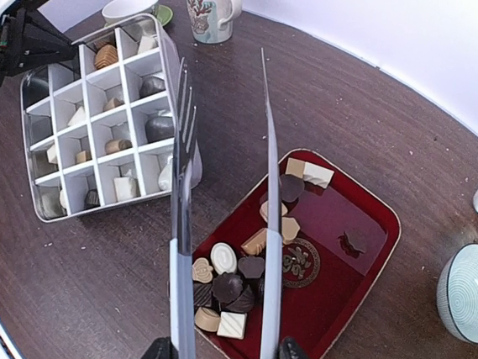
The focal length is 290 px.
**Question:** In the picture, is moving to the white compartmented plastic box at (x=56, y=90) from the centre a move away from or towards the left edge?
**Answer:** towards

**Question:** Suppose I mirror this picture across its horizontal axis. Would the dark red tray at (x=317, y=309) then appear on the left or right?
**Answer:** right

